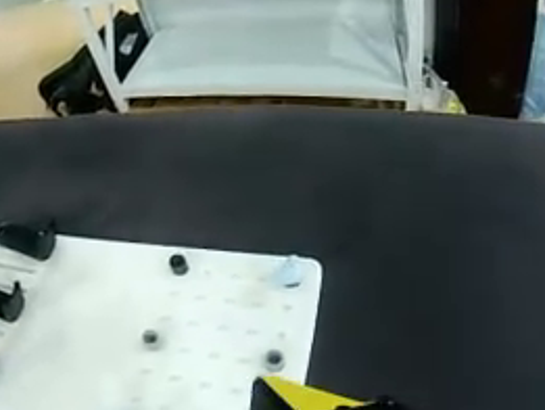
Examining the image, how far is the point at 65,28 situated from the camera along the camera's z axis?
2.538 meters

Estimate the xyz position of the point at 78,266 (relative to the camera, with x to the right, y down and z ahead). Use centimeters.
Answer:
(-14.9, 4.8, 31.7)

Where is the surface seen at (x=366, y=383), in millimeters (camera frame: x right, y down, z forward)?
(64, 104, 253)

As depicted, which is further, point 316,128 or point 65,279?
point 316,128

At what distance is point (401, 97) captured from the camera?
145.3 cm

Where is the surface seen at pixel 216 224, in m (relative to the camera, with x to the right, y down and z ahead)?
(-0.044, 0.015, 0.345)

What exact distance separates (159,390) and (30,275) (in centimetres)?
15.4

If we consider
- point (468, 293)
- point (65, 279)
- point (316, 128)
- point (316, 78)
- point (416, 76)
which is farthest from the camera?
point (316, 78)

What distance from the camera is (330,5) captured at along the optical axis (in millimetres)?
1730

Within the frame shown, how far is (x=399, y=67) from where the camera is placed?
1514mm

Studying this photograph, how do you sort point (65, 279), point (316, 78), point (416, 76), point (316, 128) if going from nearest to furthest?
point (65, 279)
point (316, 128)
point (416, 76)
point (316, 78)

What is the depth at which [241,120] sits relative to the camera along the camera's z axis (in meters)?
0.430

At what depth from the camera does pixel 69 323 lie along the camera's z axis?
28.2cm

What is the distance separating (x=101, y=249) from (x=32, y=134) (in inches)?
8.95

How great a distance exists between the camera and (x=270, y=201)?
0.356 m

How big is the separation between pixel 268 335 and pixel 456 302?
13.5 cm

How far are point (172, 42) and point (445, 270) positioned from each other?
1.752 meters

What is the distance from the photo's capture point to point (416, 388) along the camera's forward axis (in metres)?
0.249

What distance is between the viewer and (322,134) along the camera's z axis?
0.405 m

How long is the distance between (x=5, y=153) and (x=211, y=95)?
4.183ft

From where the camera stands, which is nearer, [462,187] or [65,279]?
[65,279]

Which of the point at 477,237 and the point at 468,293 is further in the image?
the point at 477,237

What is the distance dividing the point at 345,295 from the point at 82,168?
27.9 centimetres
